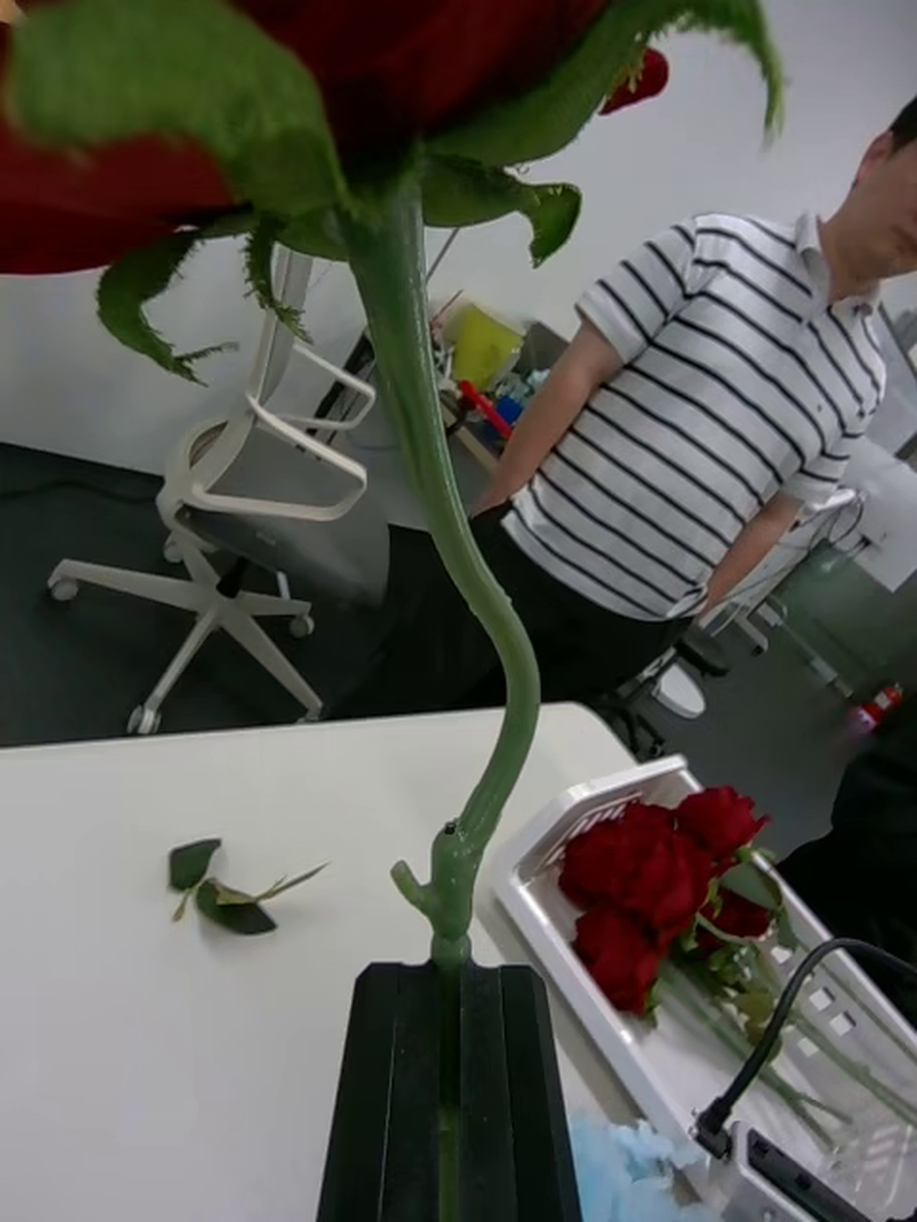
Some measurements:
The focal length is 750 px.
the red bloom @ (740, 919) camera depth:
66.1 cm
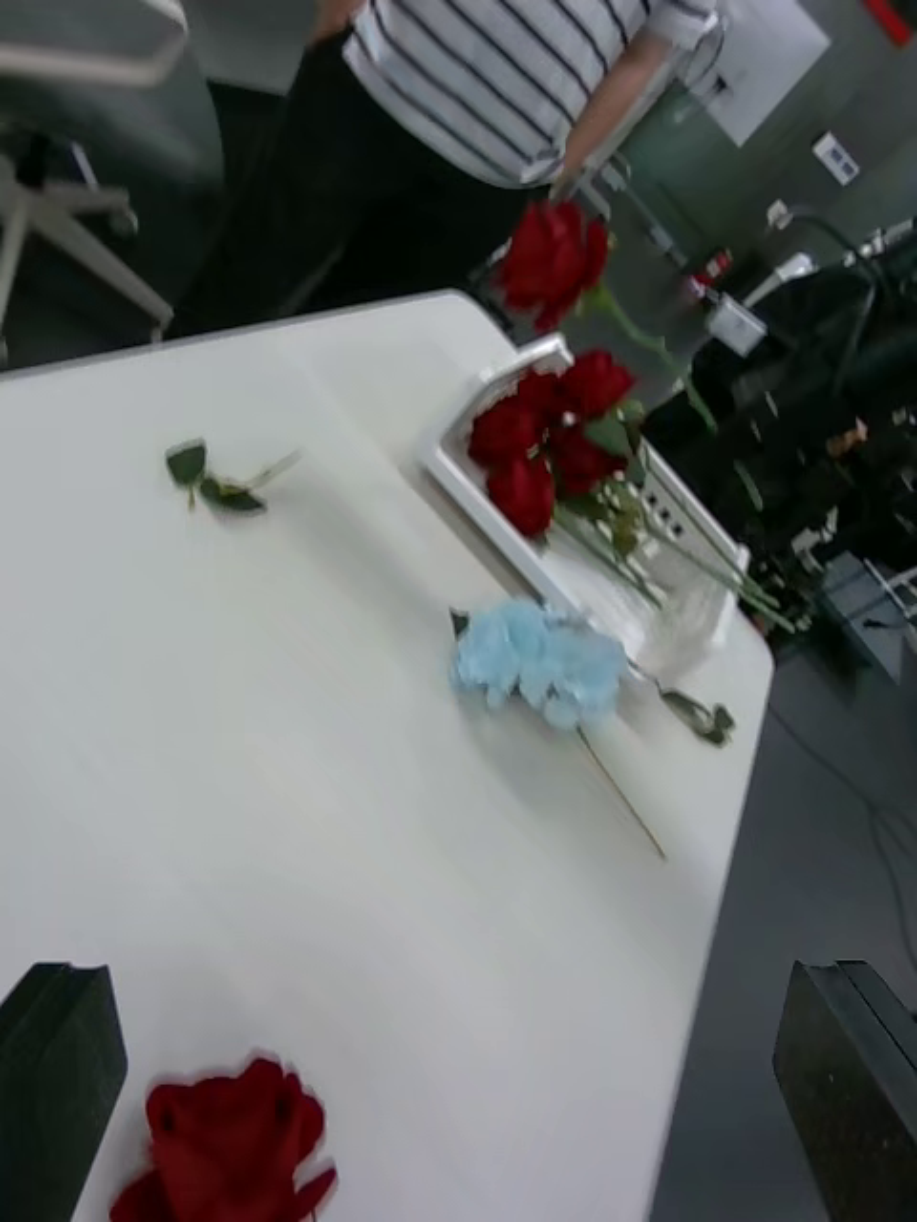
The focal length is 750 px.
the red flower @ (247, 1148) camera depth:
31.7 cm
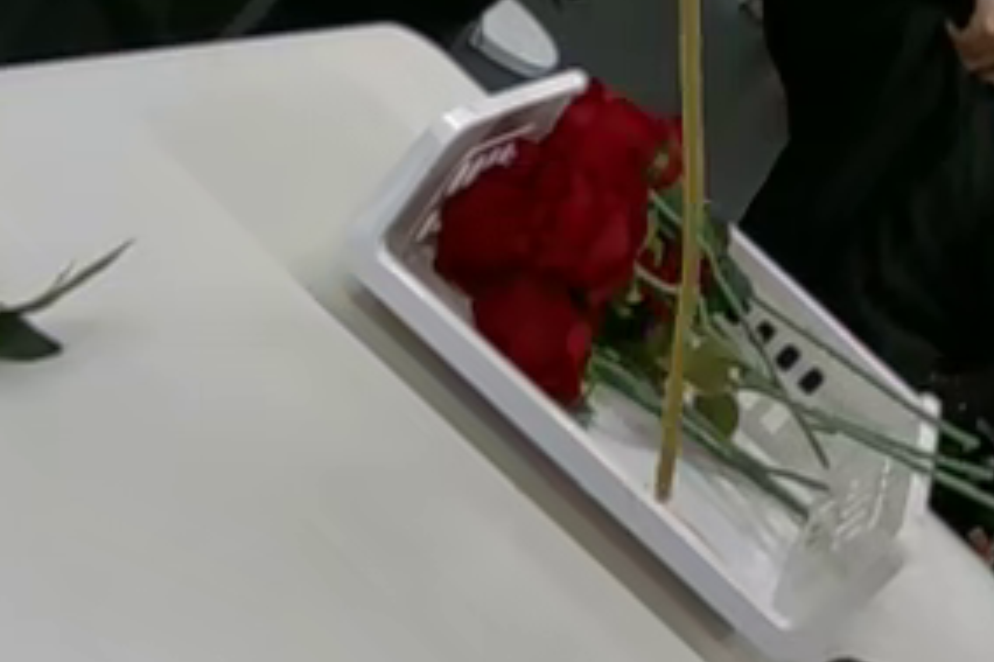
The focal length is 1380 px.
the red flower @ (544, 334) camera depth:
80.4 cm
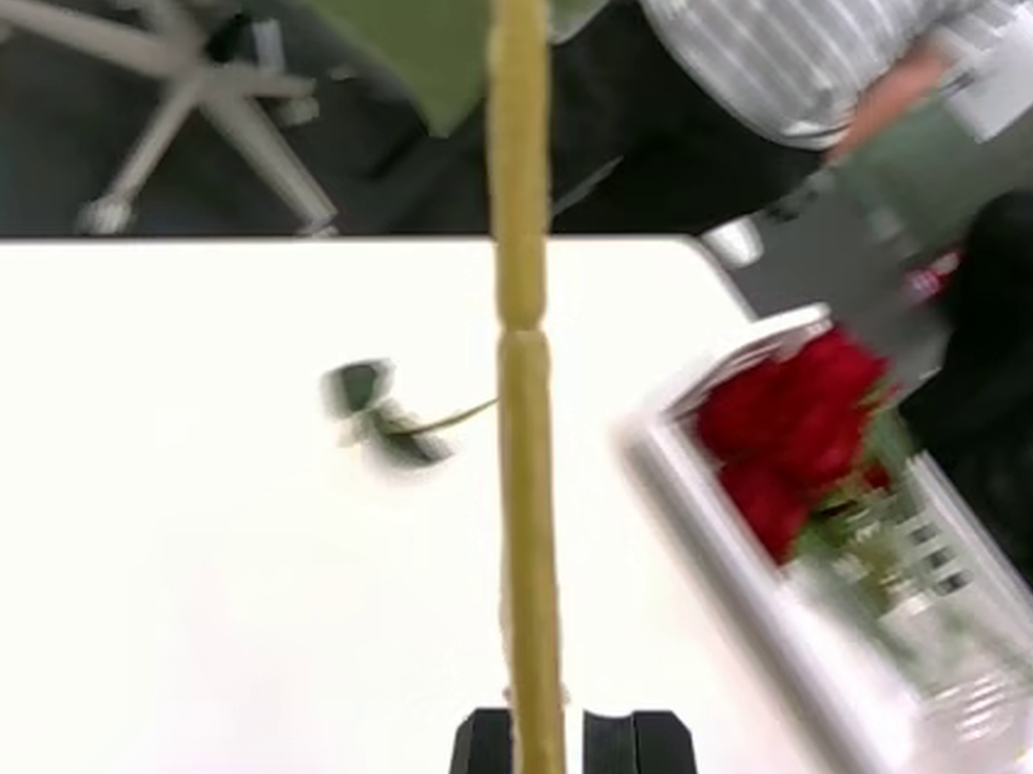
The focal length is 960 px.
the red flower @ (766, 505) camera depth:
73.0 cm
